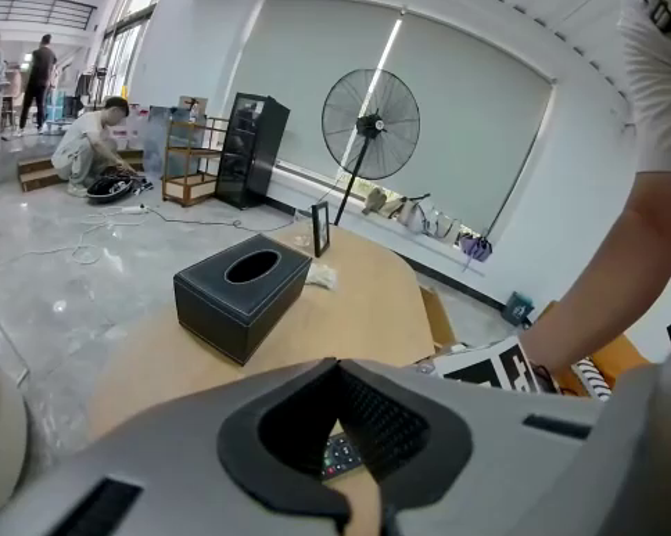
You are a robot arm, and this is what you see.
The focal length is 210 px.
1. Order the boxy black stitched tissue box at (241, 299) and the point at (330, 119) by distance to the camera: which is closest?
boxy black stitched tissue box at (241, 299)
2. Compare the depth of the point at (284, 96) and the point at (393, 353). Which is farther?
point at (284, 96)
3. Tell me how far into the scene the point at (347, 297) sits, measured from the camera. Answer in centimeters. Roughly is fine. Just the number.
50
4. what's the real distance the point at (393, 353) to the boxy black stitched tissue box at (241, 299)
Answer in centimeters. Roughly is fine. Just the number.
30
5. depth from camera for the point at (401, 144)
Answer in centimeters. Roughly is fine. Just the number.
134
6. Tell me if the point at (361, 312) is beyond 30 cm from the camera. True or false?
True
